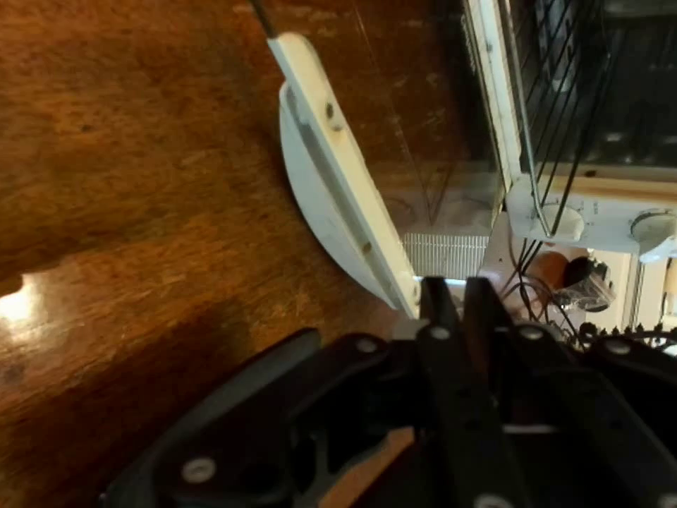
How far apart are pixel (110, 324) and the white handle near (347, 176) in real space, point to point? In cm, please. Tell me briefly.
My estimate is 10.2 centimetres.

How far off is the white handle near (347, 176) from whoever took this picture? In cm, please. Tell me briefly.
Looks like 20.7 centimetres.

Can you tell me which is farther away, pixel (110, 324) or pixel (532, 44)? Tell me briefly.
Pixel (532, 44) is more distant.

I'd like to know the distance between pixel (345, 236) and pixel (0, 485). In cm, please. Tell me briefly.
Estimated: 15.5 centimetres.

ok so pixel (302, 109) and pixel (389, 119), which one is further away from the camera in this shot
Tell me briefly.
Looks like pixel (389, 119).

